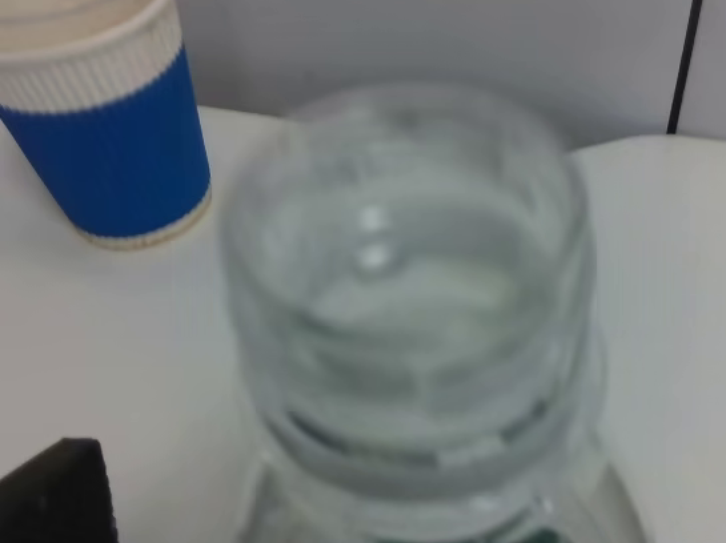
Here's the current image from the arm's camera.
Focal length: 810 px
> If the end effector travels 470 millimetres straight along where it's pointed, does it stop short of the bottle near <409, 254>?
no
